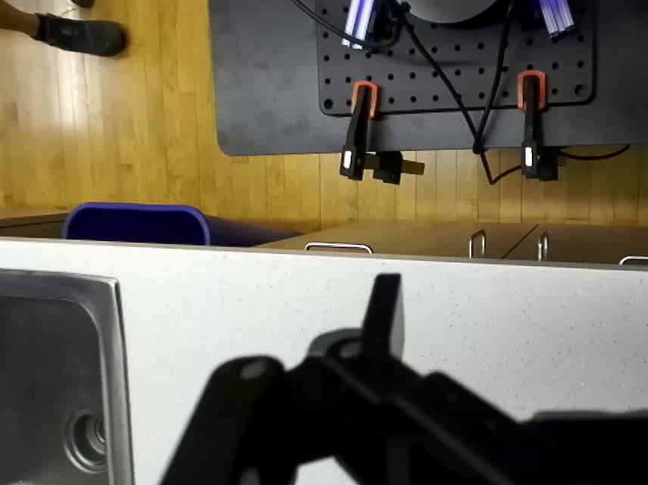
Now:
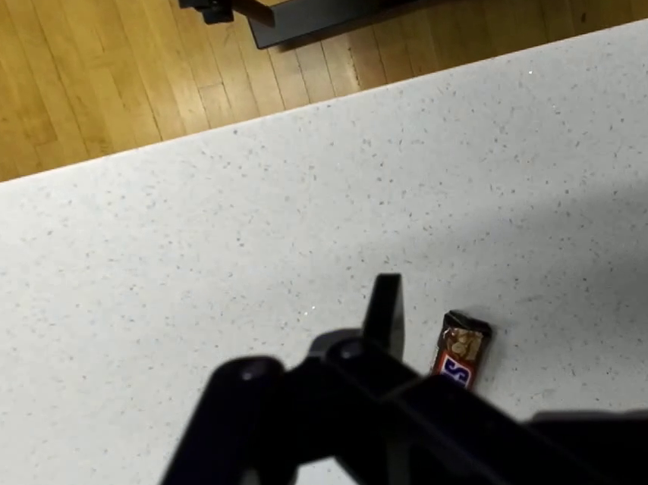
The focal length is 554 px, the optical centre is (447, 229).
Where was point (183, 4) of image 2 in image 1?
[374, 178]
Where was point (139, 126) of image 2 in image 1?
[307, 167]
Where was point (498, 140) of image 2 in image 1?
[525, 311]
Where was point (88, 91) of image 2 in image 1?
hidden
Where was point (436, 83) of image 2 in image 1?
[498, 271]
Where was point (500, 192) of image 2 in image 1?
[519, 340]
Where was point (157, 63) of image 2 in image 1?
hidden
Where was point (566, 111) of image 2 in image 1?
[568, 307]
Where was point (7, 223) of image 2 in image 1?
[251, 273]
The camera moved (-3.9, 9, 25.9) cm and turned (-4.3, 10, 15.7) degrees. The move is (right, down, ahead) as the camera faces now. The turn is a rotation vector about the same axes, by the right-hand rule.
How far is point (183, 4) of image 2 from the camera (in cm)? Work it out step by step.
Match in image 1: (374, 178)
Lens distortion: small
Corrected for the turn = (374, 178) rotated by (4.3, -10, -15.7) degrees = (255, 170)
Parallax in y = 170 - 4 = 166 px
Pixels from centre = 170 - 229 = -59 px
Depth = (focal length * move down - pixels from centre * move ahead) / parallax = (554 * 9 - (-59) * 25.9) / 166 = (4986 - (-1528.1)) / 166 = 6514.1 / 166 = 39.2 cm
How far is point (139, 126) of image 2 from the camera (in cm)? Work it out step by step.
Match in image 1: (307, 167)
Lens distortion: small
Corrected for the turn = (307, 167) rotated by (4.3, -10, -15.7) degrees = (179, 177)
Parallax in y = 177 - 126 = 51 px
Pixels from centre = 177 - 229 = -52 px
Depth = (focal length * move down - pixels from centre * move ahead) / parallax = (554 * 9 - (-52) * 25.9) / 51 = (4986 - (-1346.8)) / 51 = 6332.8 / 51 = 124.2 cm
